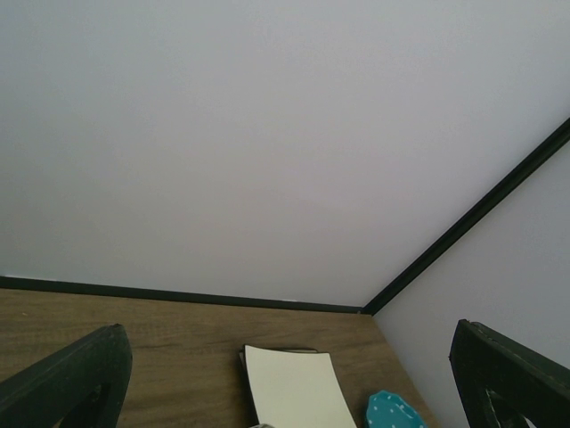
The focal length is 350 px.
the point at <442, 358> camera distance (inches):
36
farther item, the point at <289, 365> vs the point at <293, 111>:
point at <289, 365>
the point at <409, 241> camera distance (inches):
36
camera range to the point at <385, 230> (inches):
32
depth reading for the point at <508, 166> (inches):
34
